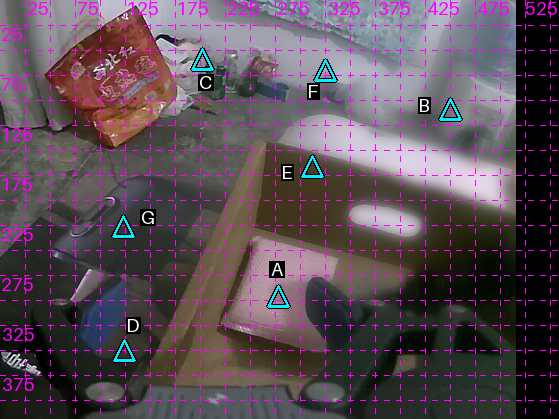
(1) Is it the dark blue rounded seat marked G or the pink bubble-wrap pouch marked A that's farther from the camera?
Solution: the dark blue rounded seat
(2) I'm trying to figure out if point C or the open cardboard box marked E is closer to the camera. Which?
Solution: the open cardboard box marked E
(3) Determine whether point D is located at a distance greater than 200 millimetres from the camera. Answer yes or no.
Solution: yes
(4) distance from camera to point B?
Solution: approximately 1553 millimetres
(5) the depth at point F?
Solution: approximately 1713 millimetres
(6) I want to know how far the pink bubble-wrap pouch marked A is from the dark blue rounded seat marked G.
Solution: approximately 245 millimetres
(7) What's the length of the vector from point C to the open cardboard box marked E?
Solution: approximately 1399 millimetres
